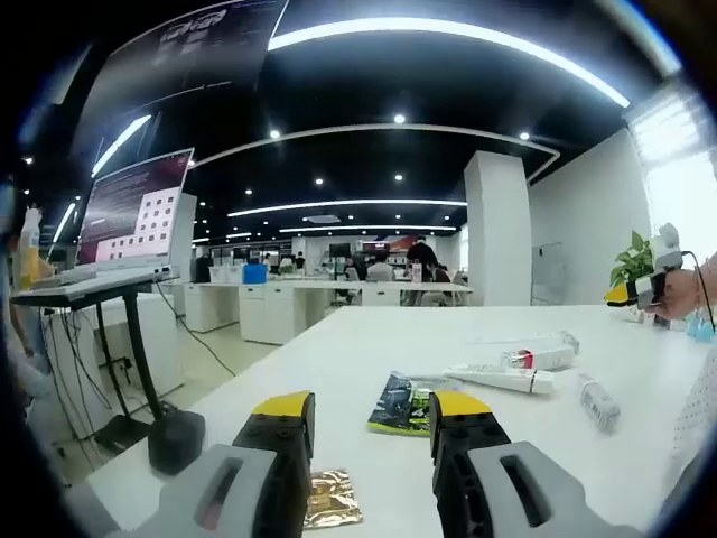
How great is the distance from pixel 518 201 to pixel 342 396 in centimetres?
309.5

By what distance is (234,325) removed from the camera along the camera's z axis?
3.407 metres

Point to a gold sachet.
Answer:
[331,499]

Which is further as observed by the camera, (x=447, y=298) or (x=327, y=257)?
(x=327, y=257)

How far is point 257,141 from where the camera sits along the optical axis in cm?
249.3

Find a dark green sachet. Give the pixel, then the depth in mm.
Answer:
[398, 404], 282 mm

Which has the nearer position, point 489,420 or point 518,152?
point 489,420

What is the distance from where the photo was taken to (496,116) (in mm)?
1884

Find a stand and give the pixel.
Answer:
[139,353]

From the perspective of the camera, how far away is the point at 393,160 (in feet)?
11.095

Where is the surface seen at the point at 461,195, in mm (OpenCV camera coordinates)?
(1887, -1825, 4380)

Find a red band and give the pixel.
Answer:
(527, 359)

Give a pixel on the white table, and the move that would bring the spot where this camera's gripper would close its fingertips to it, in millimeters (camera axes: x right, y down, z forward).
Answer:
(336, 348), offset (-72, 95, 399)

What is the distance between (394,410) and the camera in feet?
0.872

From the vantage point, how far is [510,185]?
242.2cm

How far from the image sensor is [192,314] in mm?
2789

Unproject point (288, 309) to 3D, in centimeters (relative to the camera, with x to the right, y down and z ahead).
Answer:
(-91.8, 29.1, 257.4)

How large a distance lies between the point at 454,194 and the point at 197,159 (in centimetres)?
485.2

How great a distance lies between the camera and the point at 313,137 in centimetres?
275.2

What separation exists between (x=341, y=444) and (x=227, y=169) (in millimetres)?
4587

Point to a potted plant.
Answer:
(633, 258)

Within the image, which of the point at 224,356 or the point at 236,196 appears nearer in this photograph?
the point at 224,356

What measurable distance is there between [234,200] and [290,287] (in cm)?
365.1
